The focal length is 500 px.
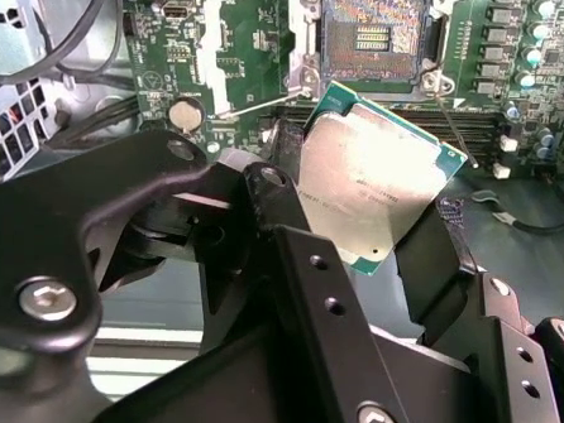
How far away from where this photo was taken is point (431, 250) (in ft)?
0.452

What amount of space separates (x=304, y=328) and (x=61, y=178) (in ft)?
0.156

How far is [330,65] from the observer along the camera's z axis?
0.292 meters

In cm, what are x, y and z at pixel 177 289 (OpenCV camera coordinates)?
(-5.0, 3.8, 24.6)

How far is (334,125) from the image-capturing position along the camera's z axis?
136mm

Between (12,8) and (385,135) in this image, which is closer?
(385,135)

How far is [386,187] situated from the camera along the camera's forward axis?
0.145m

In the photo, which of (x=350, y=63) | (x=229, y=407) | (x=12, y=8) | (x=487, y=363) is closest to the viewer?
(x=229, y=407)

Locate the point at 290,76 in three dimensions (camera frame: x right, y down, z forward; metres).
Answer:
(0.005, -0.078, 0.289)

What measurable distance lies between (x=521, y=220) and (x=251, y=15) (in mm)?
201

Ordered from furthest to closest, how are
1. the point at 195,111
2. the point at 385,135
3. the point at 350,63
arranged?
the point at 195,111 > the point at 350,63 > the point at 385,135

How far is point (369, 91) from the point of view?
300mm

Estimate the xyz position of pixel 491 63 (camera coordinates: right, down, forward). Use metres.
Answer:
(0.121, -0.086, 0.279)

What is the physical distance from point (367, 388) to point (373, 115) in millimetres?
86

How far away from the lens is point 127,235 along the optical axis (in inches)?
4.11

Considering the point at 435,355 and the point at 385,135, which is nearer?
the point at 435,355

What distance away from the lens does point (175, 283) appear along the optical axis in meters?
0.252

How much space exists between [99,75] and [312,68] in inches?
5.53

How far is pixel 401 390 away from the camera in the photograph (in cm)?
7.8

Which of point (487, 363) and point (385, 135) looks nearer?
point (487, 363)

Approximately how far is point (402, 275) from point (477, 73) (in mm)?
191

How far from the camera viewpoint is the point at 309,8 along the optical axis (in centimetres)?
27.2

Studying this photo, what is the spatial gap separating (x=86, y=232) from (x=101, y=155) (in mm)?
22
